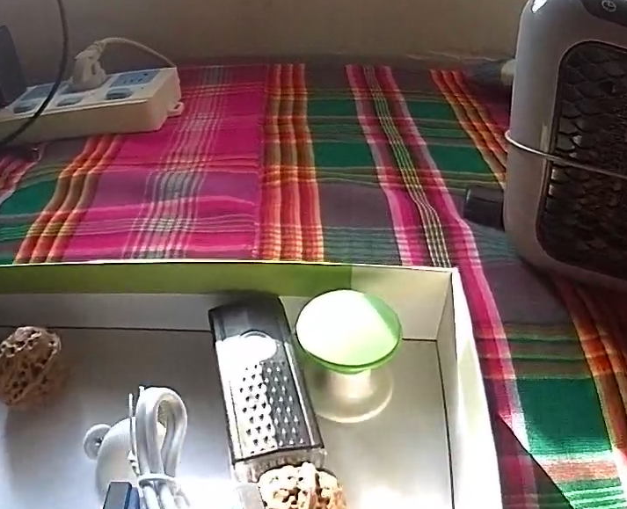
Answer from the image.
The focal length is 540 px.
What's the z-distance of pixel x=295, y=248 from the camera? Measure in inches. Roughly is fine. 9 in
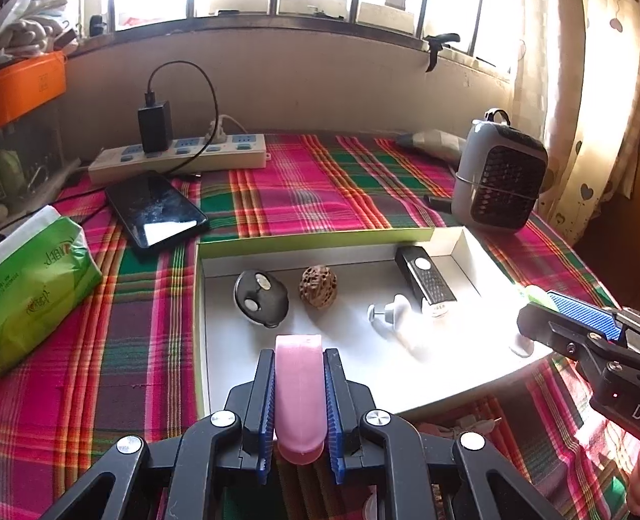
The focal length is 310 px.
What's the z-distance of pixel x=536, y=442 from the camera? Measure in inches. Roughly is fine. 6 in
